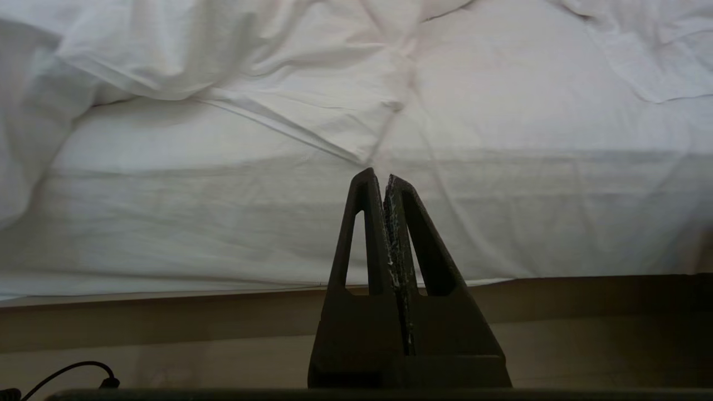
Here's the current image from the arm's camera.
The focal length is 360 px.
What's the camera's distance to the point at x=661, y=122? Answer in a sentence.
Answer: I'd estimate 0.431 m.
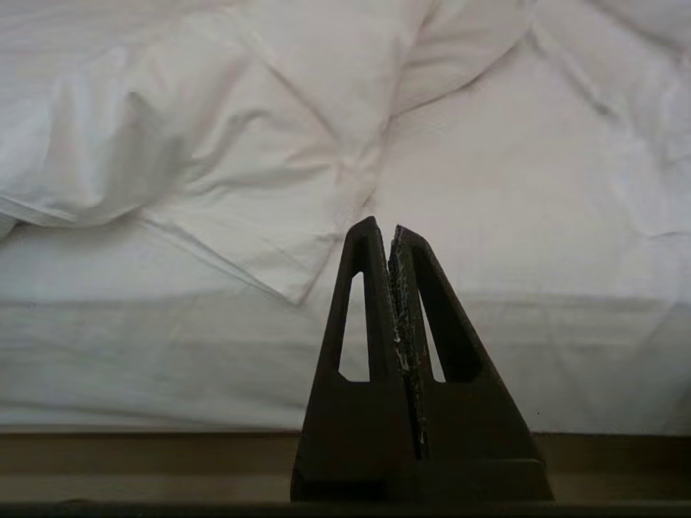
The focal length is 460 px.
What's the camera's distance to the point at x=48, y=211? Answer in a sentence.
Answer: I'd estimate 0.444 m.
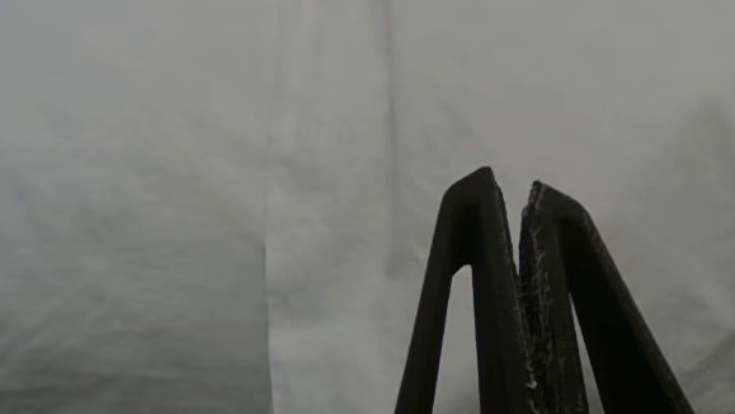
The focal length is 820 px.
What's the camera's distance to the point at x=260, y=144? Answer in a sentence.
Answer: I'd estimate 0.367 m.
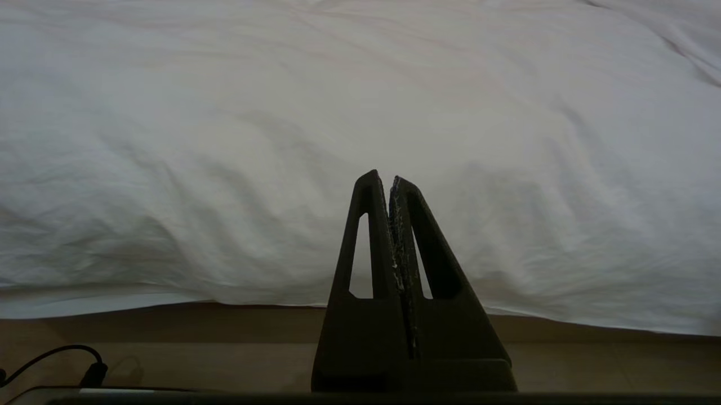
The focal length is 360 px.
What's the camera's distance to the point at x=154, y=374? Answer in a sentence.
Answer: I'd estimate 0.730 m.
